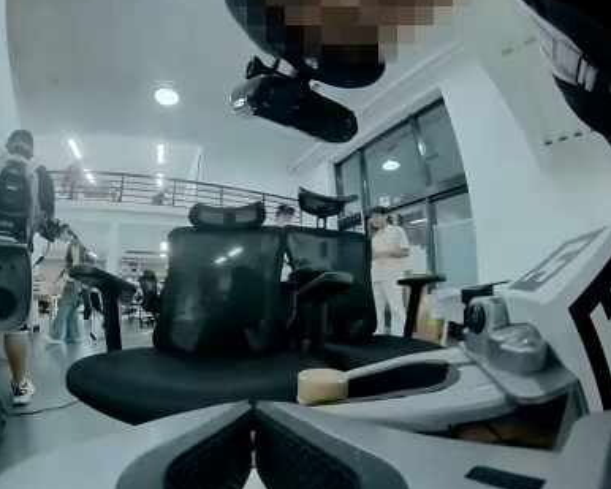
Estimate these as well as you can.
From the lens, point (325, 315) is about 65.4 cm away.
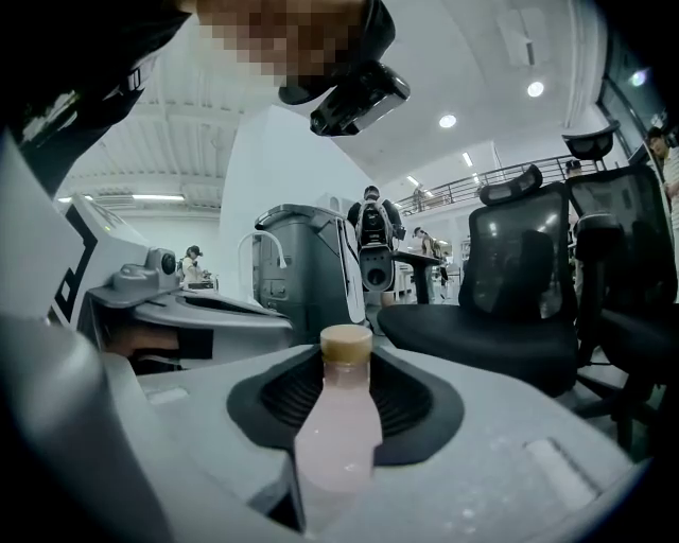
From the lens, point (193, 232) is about 325.7 cm away.
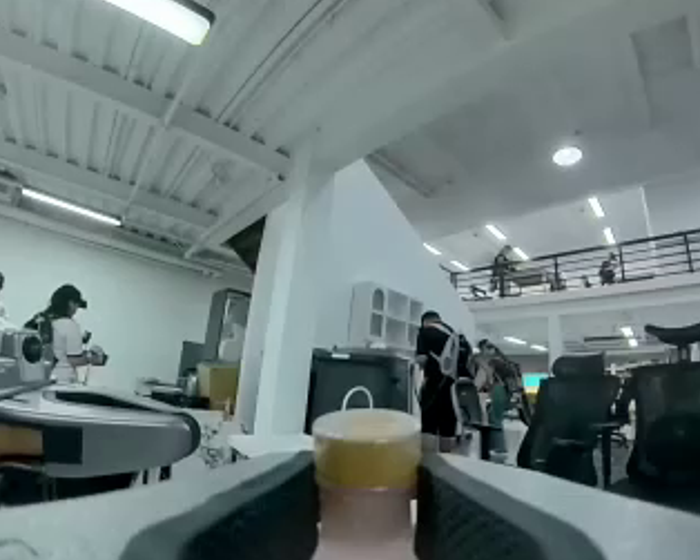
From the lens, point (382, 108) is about 188.8 cm away.
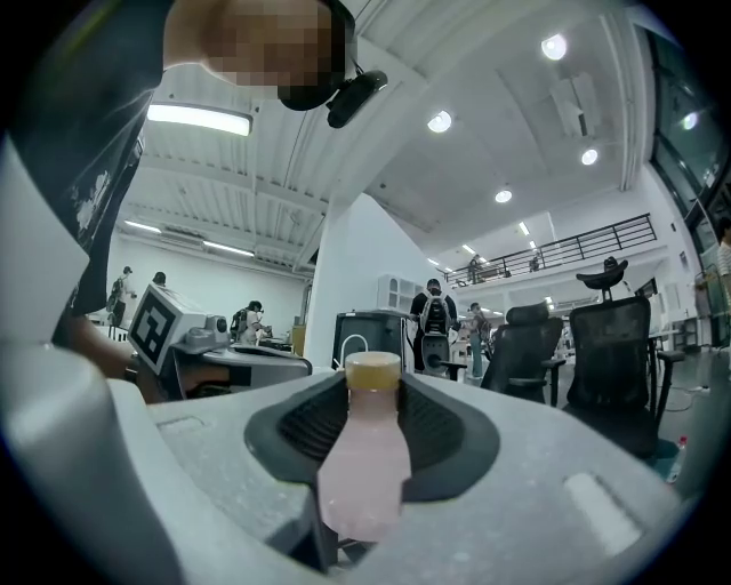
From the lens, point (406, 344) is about 156.0 cm away.
